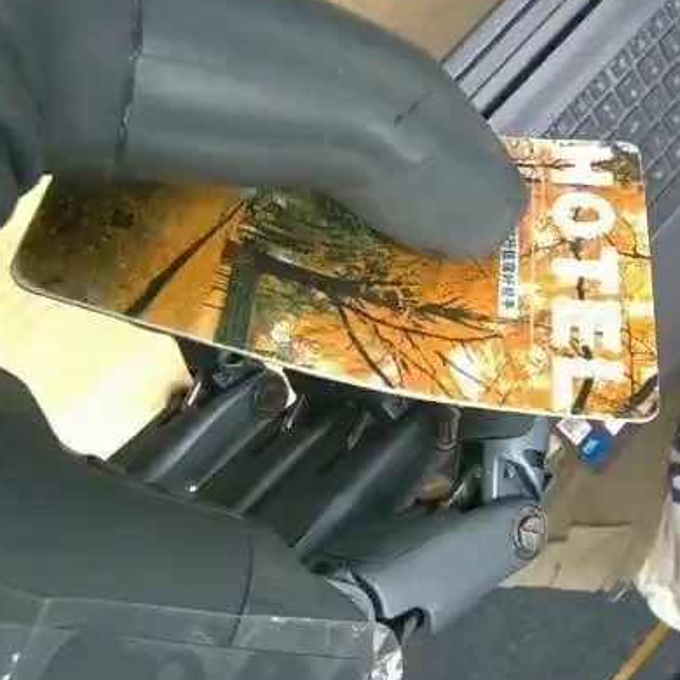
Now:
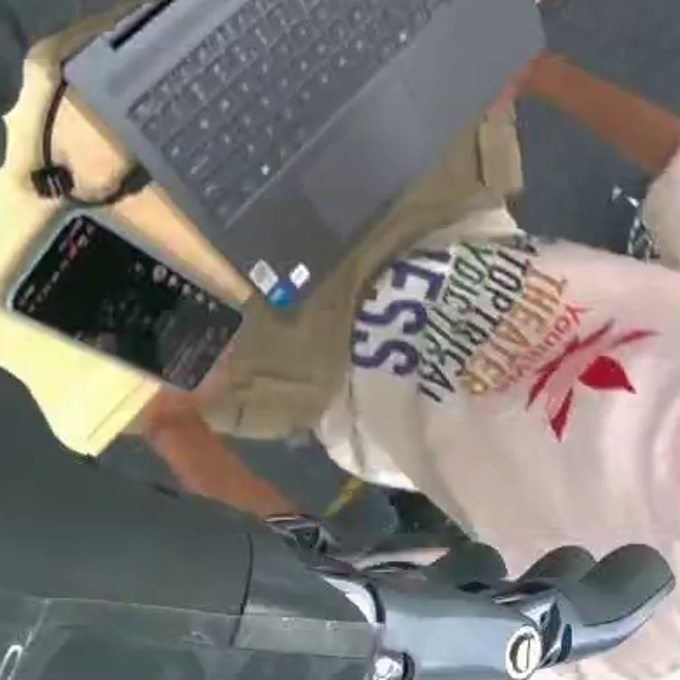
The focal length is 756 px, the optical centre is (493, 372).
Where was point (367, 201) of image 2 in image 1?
out of view
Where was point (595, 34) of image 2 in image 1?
out of view
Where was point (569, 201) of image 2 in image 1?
out of view
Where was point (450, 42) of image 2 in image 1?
out of view
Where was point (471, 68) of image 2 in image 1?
out of view
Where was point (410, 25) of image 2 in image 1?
out of view
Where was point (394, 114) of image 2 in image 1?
out of view
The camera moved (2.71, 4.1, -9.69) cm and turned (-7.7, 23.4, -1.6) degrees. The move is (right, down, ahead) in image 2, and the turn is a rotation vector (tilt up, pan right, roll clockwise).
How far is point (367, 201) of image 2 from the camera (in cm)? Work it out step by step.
Match in image 1: out of view, so can't triangulate
Depth by eye ≈ 62.4 cm
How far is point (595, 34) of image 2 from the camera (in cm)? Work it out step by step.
Match in image 1: out of view, so can't triangulate
Depth by eye ≈ 201.7 cm
